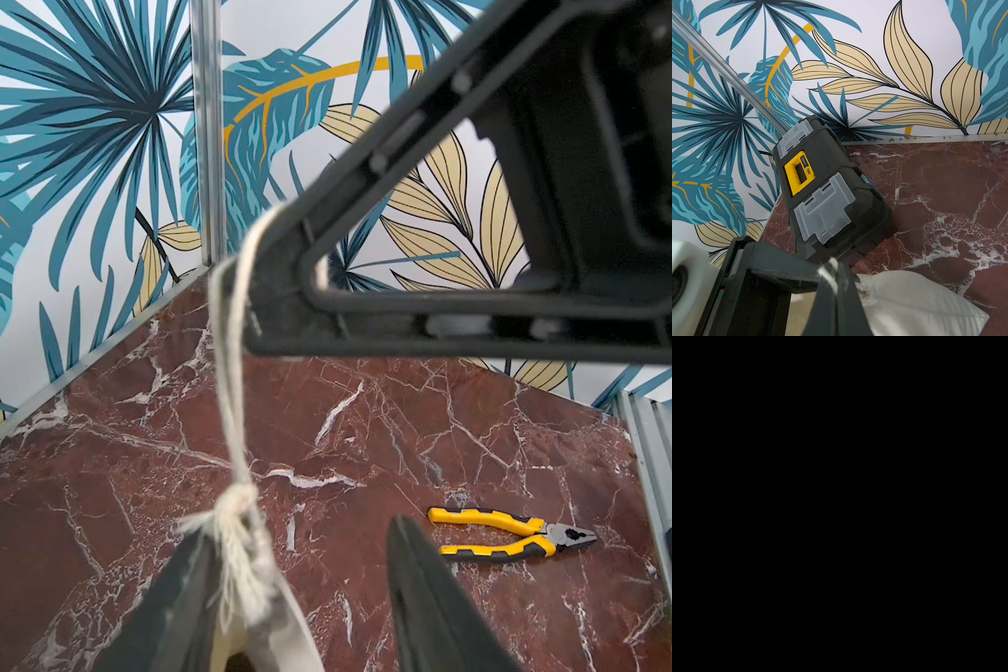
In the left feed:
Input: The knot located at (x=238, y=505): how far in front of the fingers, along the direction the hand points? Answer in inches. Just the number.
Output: 0.2
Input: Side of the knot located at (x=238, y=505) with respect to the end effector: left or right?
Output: left
